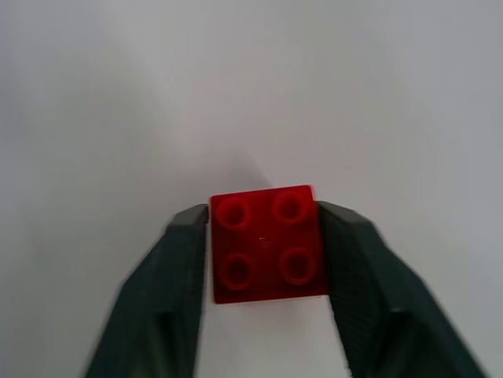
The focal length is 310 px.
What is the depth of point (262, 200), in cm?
8.8
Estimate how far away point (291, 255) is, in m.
0.082
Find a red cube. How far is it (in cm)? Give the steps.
Position in the image: (266, 243)
Opposite edges: (211, 249), (322, 239)
Size in the image = sqrt((322 - 211)^2 + (249 - 239)^2) = 111 px
True size: about 3.1 cm
Distance = focal length * true size / size in the image = 310 * 3.1 / 111 = 8.7 cm
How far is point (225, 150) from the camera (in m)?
0.131
